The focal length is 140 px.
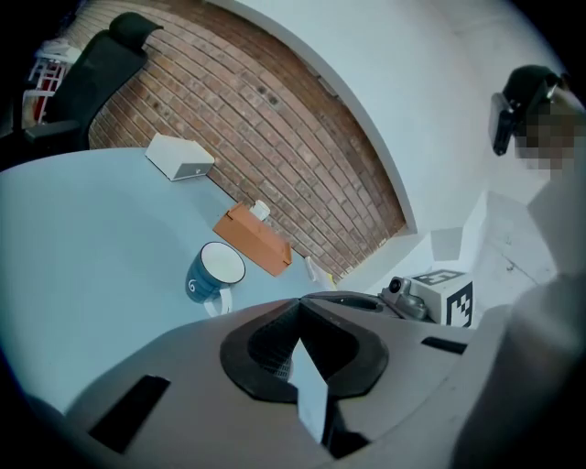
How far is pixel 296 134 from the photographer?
0.517 meters

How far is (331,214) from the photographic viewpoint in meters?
0.711

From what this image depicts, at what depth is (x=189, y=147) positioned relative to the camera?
1.263 ft

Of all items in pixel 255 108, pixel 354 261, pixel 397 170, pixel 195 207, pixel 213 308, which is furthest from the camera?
pixel 354 261

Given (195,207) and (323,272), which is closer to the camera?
(195,207)

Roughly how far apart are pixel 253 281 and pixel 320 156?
22.66 inches

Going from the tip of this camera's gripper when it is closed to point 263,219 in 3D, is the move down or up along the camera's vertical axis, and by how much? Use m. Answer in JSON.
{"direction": "up", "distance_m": 0.108}

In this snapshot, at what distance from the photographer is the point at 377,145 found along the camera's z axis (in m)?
0.505

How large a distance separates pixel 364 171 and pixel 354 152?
0.113 meters

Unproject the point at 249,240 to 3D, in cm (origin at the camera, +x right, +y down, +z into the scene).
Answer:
(-12.5, 2.1, 36.8)

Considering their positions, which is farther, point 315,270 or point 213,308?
point 315,270

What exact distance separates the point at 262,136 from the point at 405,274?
1146 mm

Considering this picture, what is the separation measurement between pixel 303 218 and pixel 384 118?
580 millimetres

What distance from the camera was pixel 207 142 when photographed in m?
0.465

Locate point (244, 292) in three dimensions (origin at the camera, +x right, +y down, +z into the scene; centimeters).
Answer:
(-11.4, 13.6, 28.9)

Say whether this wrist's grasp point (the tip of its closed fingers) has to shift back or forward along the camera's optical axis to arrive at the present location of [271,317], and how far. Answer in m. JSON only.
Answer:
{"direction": "back", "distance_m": 0.031}

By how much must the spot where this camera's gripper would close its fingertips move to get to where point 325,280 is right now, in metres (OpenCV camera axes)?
(0.163, 0.218, 0.636)

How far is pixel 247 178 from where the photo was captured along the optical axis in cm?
56.6

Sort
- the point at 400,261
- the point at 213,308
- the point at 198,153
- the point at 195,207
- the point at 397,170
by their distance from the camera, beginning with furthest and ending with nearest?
the point at 400,261 → the point at 397,170 → the point at 198,153 → the point at 195,207 → the point at 213,308

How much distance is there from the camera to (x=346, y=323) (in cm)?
6.6

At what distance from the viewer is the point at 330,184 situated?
64.0cm

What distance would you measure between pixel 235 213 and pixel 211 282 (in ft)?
0.757

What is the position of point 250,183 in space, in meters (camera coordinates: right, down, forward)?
(-0.199, -0.218, 0.579)

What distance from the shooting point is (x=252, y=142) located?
0.504m

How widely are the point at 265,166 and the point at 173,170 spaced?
0.357 metres

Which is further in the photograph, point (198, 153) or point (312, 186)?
point (312, 186)

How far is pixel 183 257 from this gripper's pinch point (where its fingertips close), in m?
0.248
